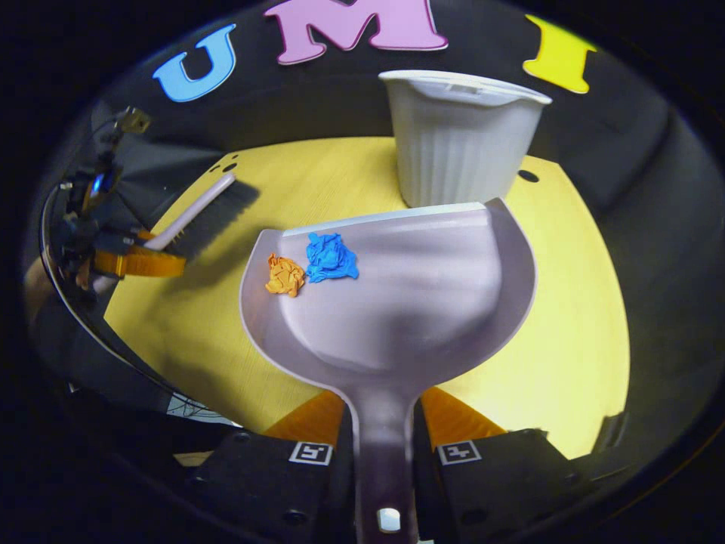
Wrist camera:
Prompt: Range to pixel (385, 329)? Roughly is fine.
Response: It's 16 cm away.

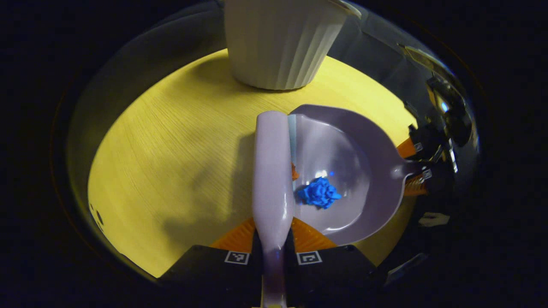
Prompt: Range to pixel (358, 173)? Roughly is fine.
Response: It's 17 cm away.

